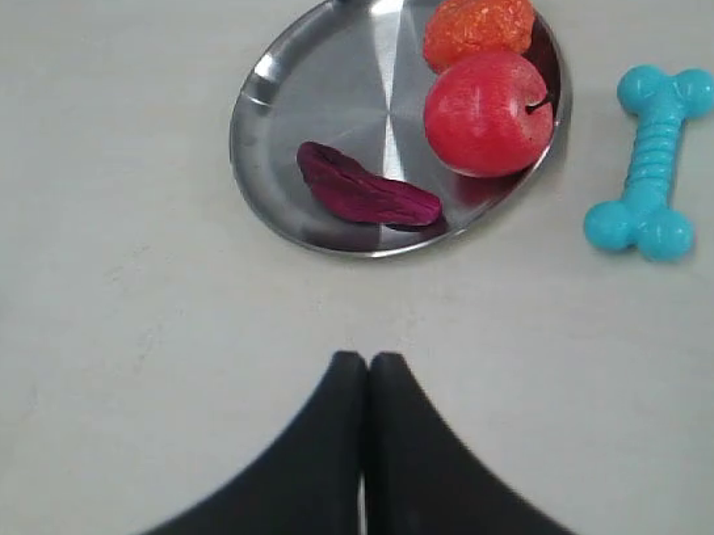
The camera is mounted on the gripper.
<question>Distance of the red apple at (487, 116) from the lens (m)? Round it. Just the number.</question>
<answer>0.38</answer>
<question>If I'm looking through this camera, how far away is the turquoise bone at (652, 164) (m)? Round it. Just the number.</question>
<answer>0.39</answer>
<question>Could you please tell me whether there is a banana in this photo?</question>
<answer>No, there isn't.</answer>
<question>Estimate the distance that separates point (286, 522) and point (285, 163). In m, please. Round it. Just the number.</question>
<answer>0.46</answer>
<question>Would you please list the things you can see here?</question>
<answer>Metal plate, red apple, bumpy orange item, dark pink elongated item, turquoise bone, black gripper, pale surface</answer>
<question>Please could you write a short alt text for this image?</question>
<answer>A black gripper reaches over a pale surface toward a round metal plate of colorful food-like items, with a toy bone nearby.</answer>
